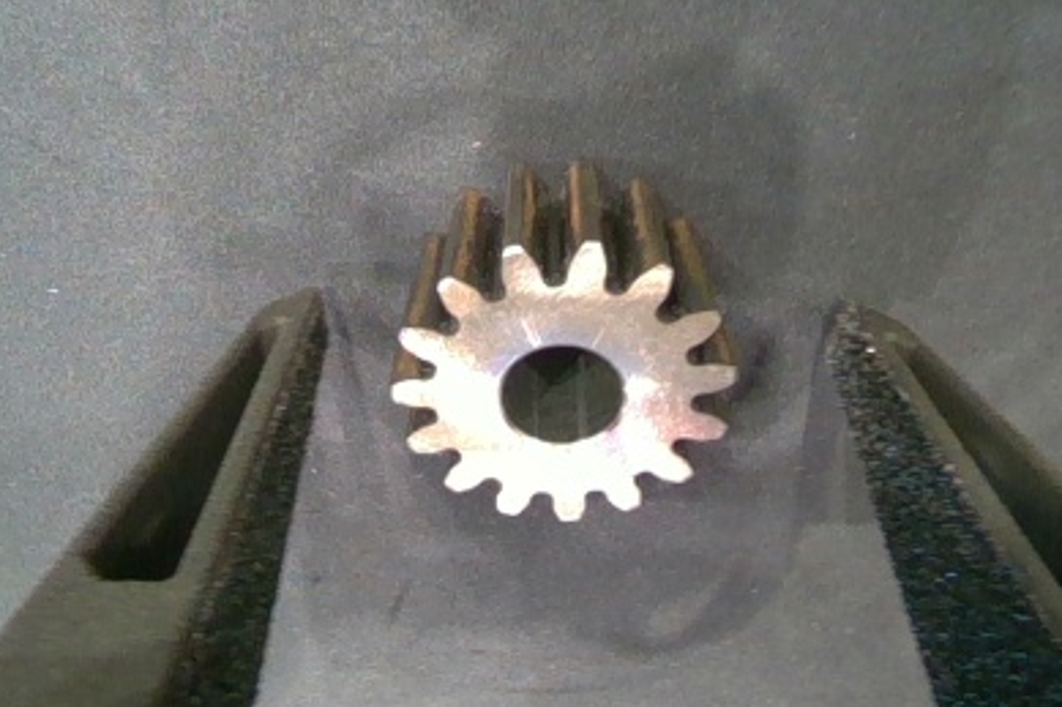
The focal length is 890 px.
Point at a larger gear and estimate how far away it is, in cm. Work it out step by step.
Location: (514, 339)
Endpoints: (407, 312), (733, 378)
Size in the image = sqrt((733 - 407)^2 + (378 - 312)^2) = 333 px
Physical size ≈ 4.0 cm
Distance = focal length * physical size / size in the image = 890 * 4.0 / 333 = 10.7 cm
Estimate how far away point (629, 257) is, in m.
0.107
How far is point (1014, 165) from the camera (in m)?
0.116
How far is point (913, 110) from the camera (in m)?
0.112
